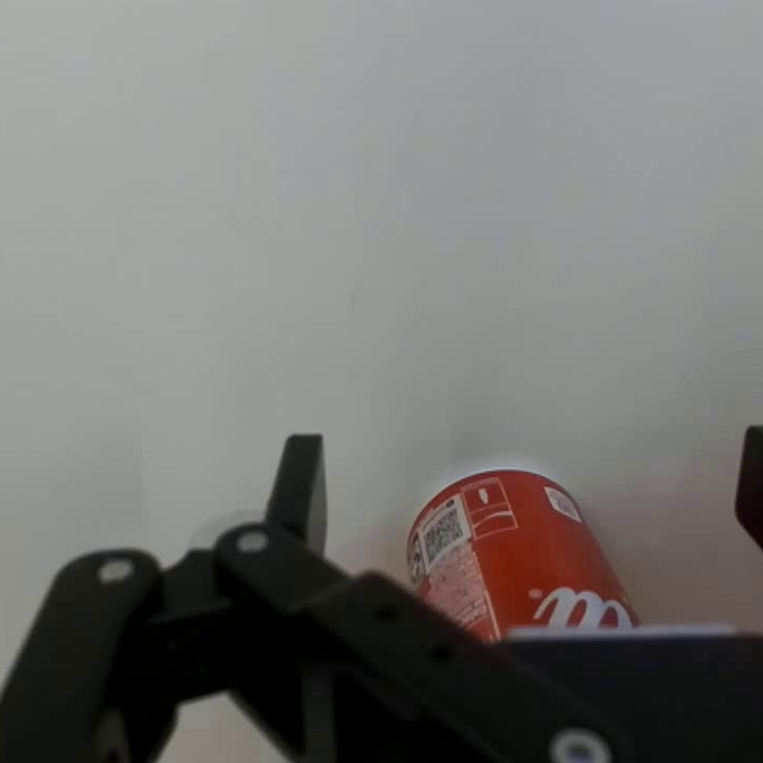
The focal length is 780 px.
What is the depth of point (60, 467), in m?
0.220
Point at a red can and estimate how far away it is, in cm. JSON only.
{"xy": [509, 568], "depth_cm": 19.1}
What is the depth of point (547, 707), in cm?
7.4
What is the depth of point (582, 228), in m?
0.203
